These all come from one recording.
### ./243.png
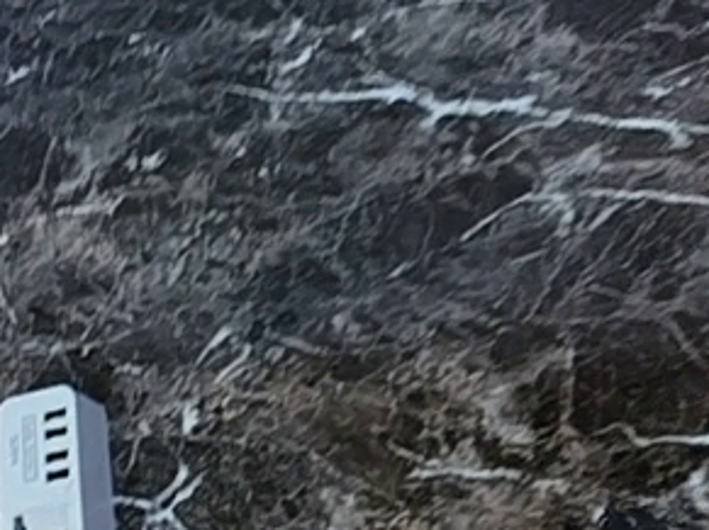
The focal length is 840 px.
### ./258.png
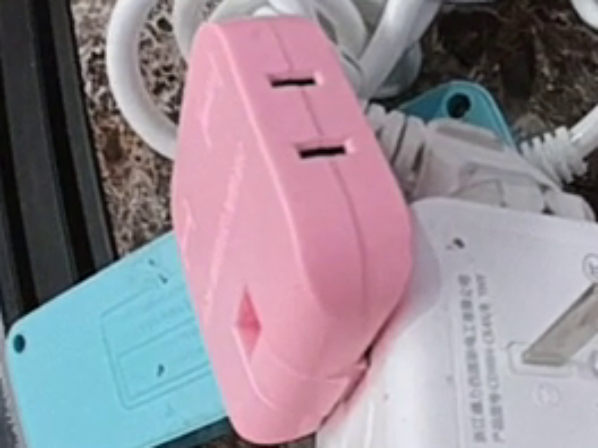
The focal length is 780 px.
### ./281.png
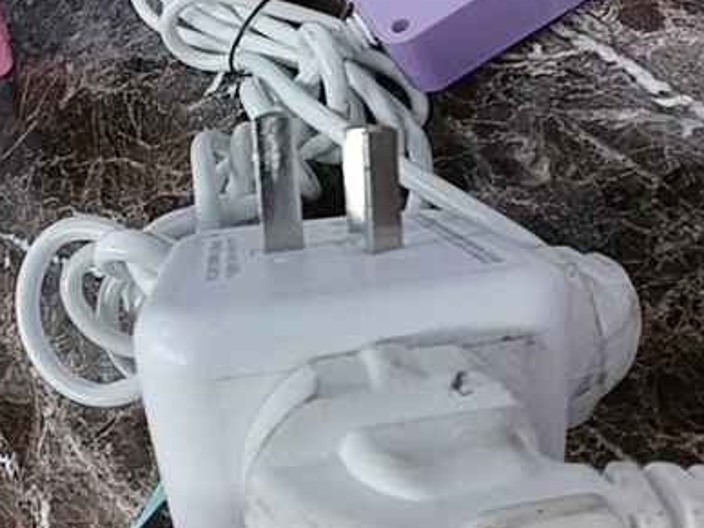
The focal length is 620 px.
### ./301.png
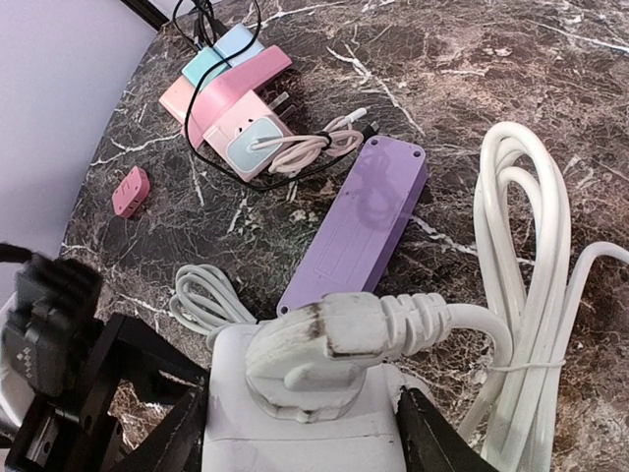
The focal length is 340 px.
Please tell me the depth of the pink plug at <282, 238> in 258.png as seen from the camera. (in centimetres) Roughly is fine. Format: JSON {"estimate_cm": 10}
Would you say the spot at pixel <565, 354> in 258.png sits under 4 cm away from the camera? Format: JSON {"estimate": false}
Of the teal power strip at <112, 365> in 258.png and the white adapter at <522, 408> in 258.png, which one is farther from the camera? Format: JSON {"estimate": "teal power strip"}
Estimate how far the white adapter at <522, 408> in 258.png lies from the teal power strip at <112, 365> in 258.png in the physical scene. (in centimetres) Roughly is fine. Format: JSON {"estimate_cm": 13}
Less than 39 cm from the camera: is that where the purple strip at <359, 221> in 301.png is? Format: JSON {"estimate": true}
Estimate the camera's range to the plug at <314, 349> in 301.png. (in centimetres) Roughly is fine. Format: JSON {"estimate_cm": 7}
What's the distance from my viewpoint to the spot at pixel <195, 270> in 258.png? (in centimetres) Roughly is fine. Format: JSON {"estimate_cm": 13}
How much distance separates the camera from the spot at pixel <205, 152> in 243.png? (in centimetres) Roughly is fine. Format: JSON {"estimate_cm": 47}
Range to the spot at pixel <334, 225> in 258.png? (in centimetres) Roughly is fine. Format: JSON {"estimate_cm": 10}
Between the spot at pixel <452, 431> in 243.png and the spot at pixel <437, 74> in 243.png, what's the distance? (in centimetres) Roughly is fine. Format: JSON {"estimate_cm": 20}
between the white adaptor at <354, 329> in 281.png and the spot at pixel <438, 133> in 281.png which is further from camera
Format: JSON {"estimate": "spot at pixel <438, 133> in 281.png"}
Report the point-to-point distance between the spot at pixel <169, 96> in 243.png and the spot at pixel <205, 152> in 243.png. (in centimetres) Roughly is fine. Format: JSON {"estimate_cm": 6}
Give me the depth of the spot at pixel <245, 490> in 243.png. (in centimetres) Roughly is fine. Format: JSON {"estimate_cm": 38}
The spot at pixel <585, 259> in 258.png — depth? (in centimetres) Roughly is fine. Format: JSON {"estimate_cm": 11}
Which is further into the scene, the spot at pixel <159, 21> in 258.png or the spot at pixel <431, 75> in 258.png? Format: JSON {"estimate": "spot at pixel <159, 21> in 258.png"}
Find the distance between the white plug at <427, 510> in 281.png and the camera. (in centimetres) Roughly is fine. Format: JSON {"estimate_cm": 5}
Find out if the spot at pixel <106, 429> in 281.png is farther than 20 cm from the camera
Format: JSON {"estimate": true}
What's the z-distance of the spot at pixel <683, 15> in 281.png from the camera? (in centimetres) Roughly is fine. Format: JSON {"estimate_cm": 17}
